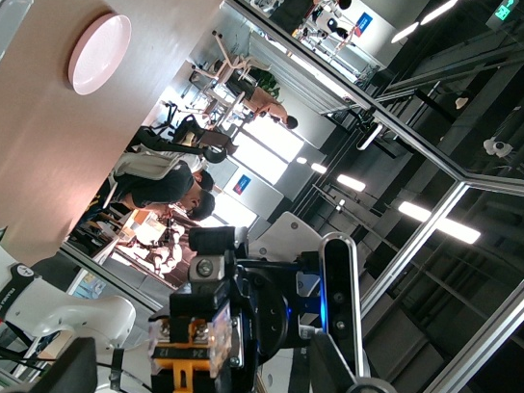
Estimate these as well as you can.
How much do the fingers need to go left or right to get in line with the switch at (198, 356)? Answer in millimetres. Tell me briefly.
Roughly 3 mm left.
